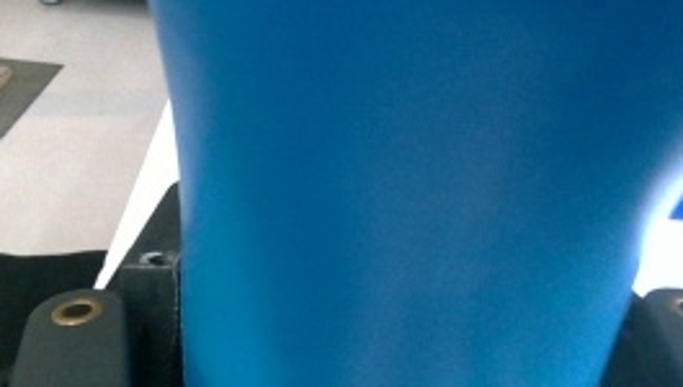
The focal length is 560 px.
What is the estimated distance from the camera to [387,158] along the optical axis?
50 mm

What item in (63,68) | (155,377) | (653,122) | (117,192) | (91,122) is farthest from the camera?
(63,68)

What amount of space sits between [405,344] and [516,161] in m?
0.024

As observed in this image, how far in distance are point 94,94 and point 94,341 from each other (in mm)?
1645

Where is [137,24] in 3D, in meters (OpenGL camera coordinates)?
(-0.714, 0.593, -1.898)

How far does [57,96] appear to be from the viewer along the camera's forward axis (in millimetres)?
1509

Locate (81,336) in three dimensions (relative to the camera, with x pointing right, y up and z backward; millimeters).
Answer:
(-32, -17, -66)

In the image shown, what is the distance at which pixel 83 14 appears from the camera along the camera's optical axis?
192.1cm

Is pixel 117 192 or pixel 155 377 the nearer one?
pixel 155 377

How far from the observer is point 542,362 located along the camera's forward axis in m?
0.067

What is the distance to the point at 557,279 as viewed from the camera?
0.060m

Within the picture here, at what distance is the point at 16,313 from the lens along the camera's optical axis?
297 mm

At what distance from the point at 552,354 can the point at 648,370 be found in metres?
0.015

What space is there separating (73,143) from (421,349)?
1.473 m

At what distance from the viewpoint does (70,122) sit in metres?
1.425

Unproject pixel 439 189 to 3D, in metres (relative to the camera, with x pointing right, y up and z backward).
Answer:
(0.009, 0.000, -0.052)

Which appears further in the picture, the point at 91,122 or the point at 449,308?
the point at 91,122

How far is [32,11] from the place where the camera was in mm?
1907

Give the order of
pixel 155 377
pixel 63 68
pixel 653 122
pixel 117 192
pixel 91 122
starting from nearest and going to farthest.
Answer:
pixel 653 122, pixel 155 377, pixel 117 192, pixel 91 122, pixel 63 68

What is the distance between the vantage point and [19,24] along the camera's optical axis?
1.817m

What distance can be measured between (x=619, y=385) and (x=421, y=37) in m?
0.061

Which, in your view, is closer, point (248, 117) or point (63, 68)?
point (248, 117)
